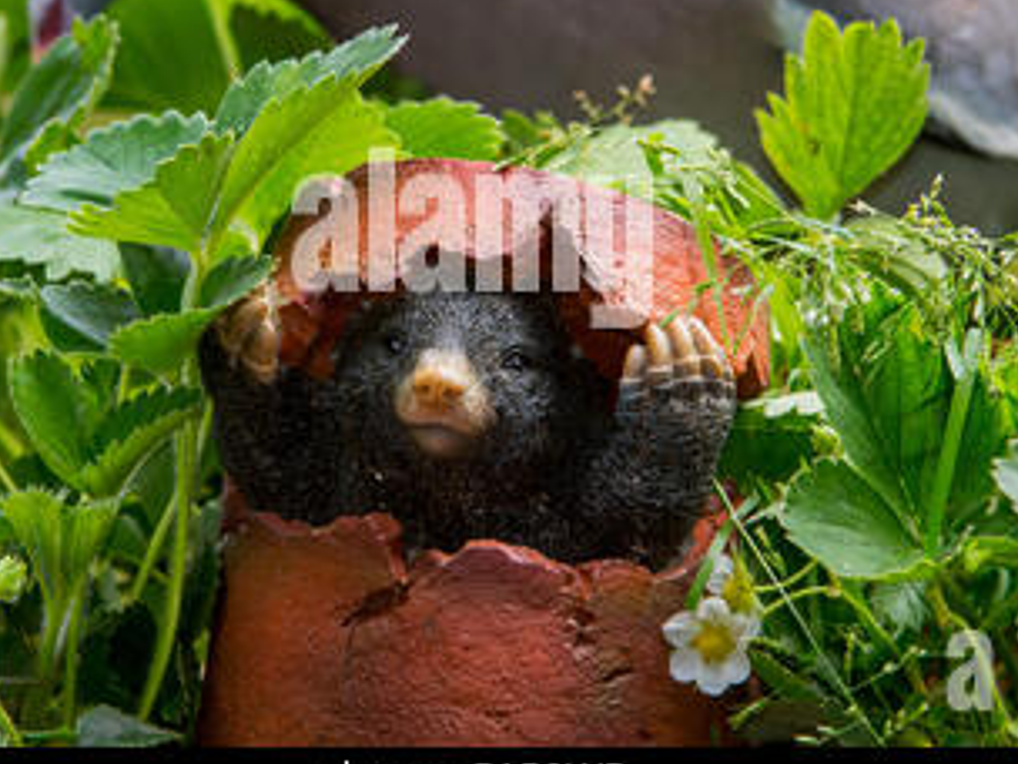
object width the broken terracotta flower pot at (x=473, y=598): 13.0 cm
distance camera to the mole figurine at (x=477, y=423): 58.3 cm
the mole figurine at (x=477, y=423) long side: 11.5 cm
